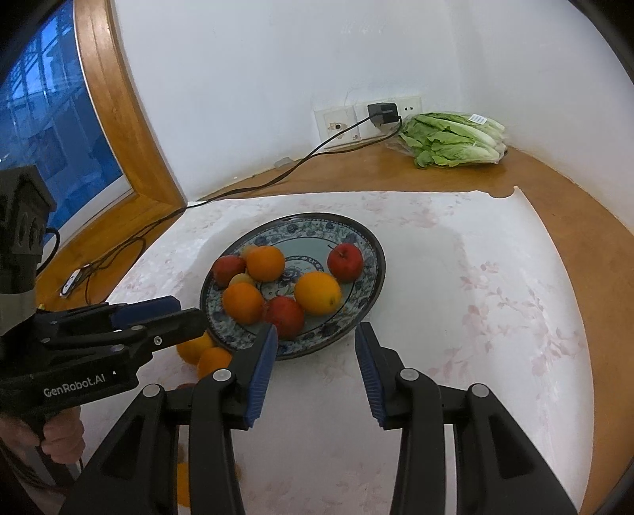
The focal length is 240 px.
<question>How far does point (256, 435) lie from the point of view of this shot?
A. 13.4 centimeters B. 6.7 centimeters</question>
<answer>A. 13.4 centimeters</answer>
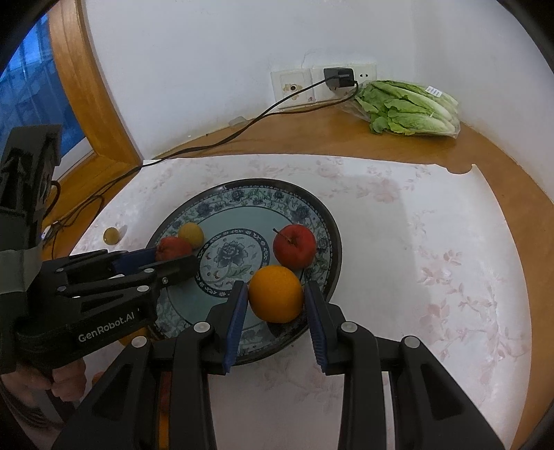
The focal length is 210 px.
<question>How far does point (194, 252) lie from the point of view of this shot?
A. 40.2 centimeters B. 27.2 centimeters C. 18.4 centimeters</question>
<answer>C. 18.4 centimeters</answer>
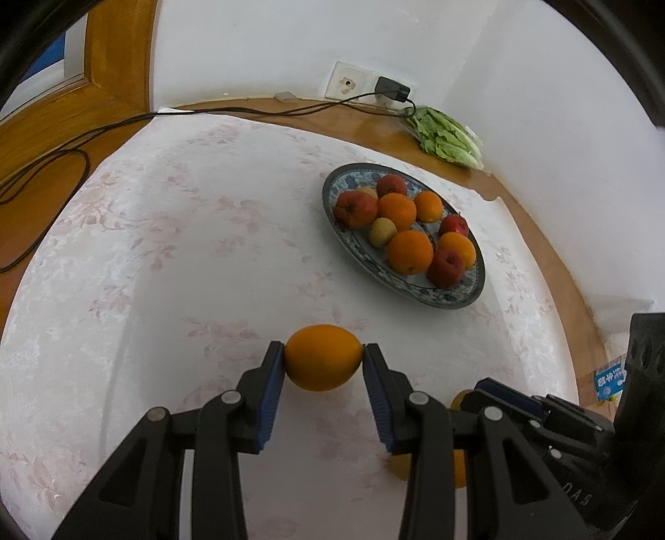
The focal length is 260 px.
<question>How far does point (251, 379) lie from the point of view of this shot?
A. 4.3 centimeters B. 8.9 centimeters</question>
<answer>B. 8.9 centimeters</answer>
